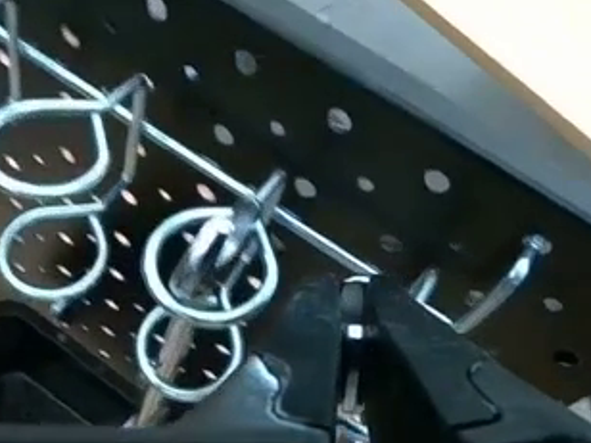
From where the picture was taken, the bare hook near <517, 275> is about fourteen centimetres away.
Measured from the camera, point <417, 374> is seven centimetres away.
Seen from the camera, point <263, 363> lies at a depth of seven centimetres.
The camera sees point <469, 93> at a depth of two hundred six centimetres.
